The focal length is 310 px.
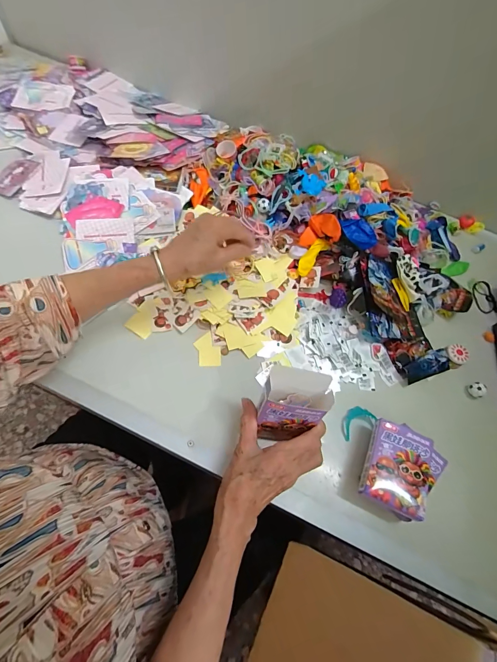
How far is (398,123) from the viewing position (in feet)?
2.056

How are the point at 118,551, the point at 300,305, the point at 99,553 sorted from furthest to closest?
the point at 300,305 → the point at 118,551 → the point at 99,553

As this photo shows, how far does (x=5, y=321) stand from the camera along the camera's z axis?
0.308 metres

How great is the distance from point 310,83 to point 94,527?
735mm

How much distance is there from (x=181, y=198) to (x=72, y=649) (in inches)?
21.53

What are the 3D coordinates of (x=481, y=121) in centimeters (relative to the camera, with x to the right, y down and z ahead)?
(44.9, -40.3, 60.6)

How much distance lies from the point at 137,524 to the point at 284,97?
73.4 cm

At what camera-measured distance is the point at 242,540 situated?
316mm

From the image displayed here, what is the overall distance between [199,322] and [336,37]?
50.2cm

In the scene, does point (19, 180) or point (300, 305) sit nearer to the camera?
point (300, 305)

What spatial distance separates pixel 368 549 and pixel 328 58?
0.729 meters

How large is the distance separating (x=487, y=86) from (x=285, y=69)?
36.6 centimetres

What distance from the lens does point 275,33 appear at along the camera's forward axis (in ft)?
1.590

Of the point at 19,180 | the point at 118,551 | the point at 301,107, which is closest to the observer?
the point at 118,551

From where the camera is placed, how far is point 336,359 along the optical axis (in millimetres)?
446

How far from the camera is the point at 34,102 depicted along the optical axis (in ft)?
2.033

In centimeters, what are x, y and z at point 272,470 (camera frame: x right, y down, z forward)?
(2.5, 14.4, 32.6)

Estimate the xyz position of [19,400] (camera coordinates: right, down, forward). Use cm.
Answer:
(-70.5, 21.4, 96.9)

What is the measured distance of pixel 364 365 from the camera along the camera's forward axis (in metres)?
0.456

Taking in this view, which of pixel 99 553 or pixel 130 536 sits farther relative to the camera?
pixel 130 536

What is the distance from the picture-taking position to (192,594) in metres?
0.297

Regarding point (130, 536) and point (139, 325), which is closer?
point (130, 536)

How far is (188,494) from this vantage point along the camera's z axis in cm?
76.1
